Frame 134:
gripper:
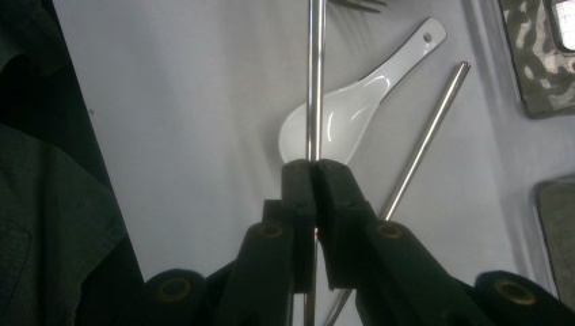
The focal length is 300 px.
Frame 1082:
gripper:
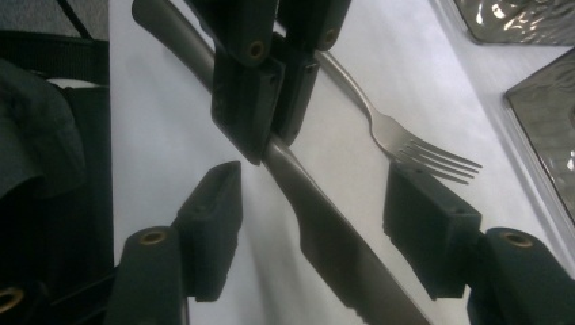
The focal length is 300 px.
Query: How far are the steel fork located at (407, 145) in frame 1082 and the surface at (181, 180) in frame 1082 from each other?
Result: It comes to 131 millimeters.
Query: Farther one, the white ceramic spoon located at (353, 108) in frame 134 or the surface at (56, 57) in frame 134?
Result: the surface at (56, 57) in frame 134
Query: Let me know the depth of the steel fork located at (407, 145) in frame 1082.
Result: Roughly 179 millimeters.
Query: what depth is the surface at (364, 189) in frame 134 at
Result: It's roughly 185 millimeters from the lens.
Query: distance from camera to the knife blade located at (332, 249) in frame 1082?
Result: The knife blade located at (332, 249) in frame 1082 sits about 99 millimeters away.
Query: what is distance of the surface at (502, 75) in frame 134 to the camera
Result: 193 millimeters from the camera.
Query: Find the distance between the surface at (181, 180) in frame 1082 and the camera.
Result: It's 138 millimeters away.
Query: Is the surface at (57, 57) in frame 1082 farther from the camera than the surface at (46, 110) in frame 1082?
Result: Yep
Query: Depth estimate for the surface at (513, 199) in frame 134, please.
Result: It's 197 millimeters away.
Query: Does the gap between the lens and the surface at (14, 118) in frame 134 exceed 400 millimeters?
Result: Nope
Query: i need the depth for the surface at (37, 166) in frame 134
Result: That's 209 millimeters.
